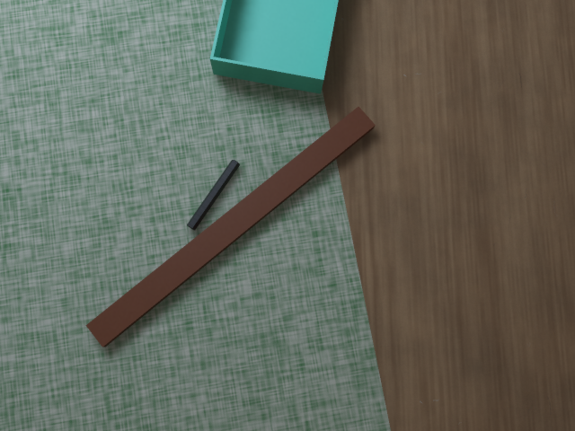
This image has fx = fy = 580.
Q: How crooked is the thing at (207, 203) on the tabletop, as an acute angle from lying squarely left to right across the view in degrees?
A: 57°.
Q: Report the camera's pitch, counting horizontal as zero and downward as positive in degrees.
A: 79°.
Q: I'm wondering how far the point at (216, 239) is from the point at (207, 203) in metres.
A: 0.03 m.
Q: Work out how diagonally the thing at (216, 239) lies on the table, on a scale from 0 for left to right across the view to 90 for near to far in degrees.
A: 40°.
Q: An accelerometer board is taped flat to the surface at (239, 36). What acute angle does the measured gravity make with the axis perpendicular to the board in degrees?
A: 0°.
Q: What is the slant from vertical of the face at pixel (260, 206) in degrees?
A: 90°.
